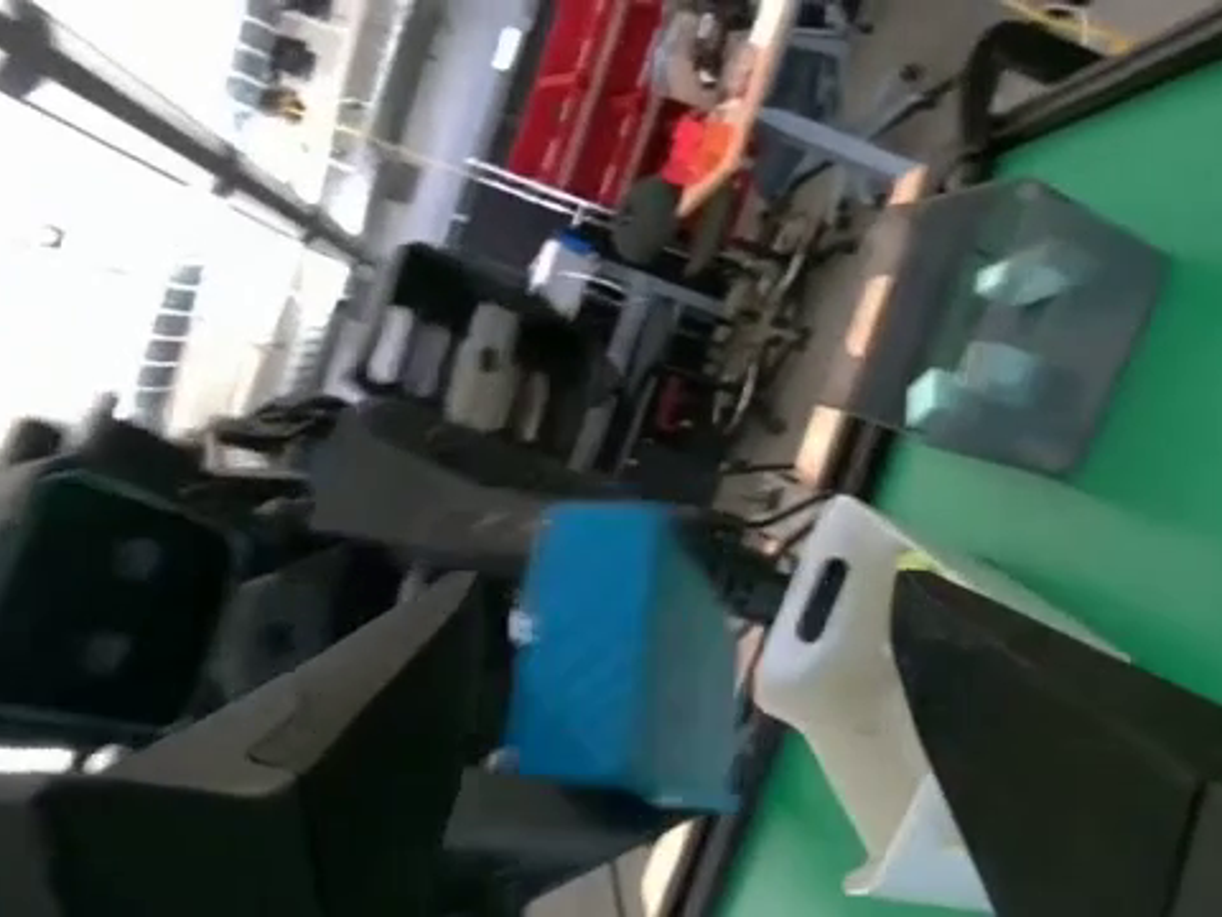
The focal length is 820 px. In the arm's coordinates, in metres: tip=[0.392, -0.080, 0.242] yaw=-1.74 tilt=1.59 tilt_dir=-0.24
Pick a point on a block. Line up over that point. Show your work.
Block: pixel (607, 645)
Where the gripper would land: (683, 603)
Gap right in the image: about -0.003 m
Gap up in the image: about -0.014 m
Image right, in the arm's axes = (cos(yaw), sin(yaw)) = (cos(-1.74), sin(-1.74)) = (-0.168, -0.986)
Image up, in the arm's axes = (-sin(yaw), cos(yaw)) = (0.986, -0.168)
Move = gap right * image right + gap up * image up = -0.003 * (-0.168, -0.986) + (-0.014) * (0.986, -0.168) = (-0.013, 0.005) m
Goal = tip + move = (0.392, -0.080) + (-0.013, 0.005) = (0.379, -0.075) m
Length of the move = sqrt((-0.013)^2 + 0.005^2) = 0.014 m
Already lined up (within 0.02 m)? 0.014 < 0.02, so yes
